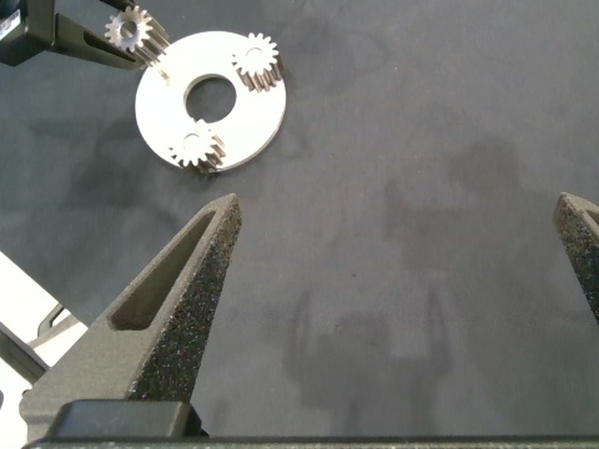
Rotating the image by a half turn, which half holds the white disc, right or left? -> right
To get the white disc more centred, should the arm rotate the camera a bit left? -> yes
